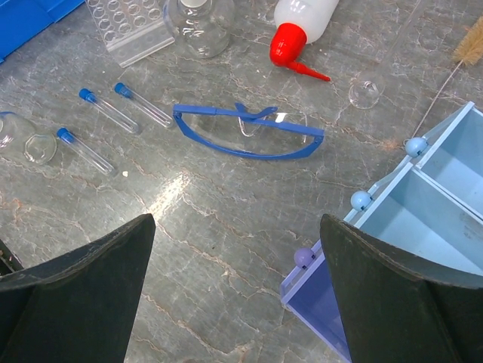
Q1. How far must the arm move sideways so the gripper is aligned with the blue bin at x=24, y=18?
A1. 25.7 cm left

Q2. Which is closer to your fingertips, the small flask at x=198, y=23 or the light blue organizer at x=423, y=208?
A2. The light blue organizer

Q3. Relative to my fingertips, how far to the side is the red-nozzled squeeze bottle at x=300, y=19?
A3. 6.6 cm right

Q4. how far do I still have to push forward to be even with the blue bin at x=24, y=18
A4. 30.0 cm

